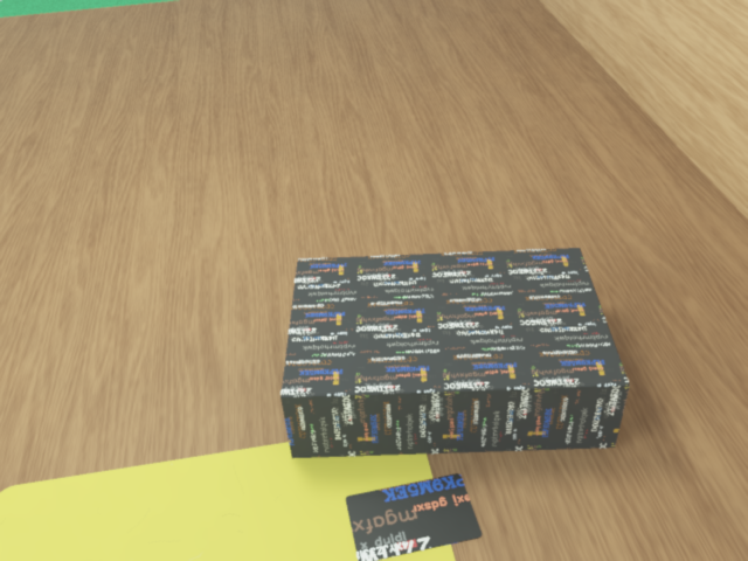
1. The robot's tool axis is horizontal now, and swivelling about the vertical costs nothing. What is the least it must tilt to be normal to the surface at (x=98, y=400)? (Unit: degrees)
90
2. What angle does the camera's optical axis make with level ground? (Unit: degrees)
39
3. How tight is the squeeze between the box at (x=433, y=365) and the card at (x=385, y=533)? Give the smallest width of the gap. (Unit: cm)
1.9
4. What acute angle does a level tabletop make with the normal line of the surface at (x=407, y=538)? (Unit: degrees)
90
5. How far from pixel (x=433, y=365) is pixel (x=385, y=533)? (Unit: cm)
12.0
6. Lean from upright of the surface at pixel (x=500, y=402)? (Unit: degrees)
0
